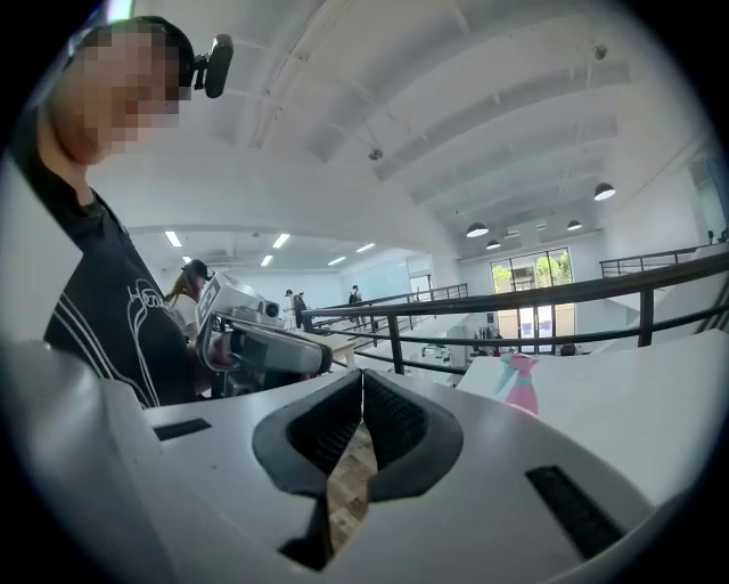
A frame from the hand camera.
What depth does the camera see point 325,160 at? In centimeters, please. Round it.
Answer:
about 285cm
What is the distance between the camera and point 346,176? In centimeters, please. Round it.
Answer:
about 345cm
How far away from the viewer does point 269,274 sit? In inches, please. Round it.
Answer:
about 275in
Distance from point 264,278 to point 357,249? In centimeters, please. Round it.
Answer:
about 421cm
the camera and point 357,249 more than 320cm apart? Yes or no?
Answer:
yes
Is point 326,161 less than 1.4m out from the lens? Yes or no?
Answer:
no
